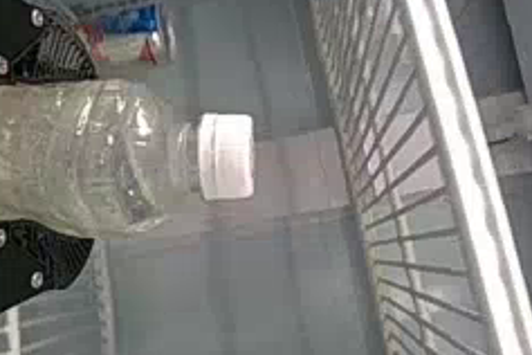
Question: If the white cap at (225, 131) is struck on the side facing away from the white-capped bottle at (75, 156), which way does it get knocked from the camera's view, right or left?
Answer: left

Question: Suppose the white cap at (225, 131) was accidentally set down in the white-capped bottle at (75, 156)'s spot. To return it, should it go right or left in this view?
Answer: right

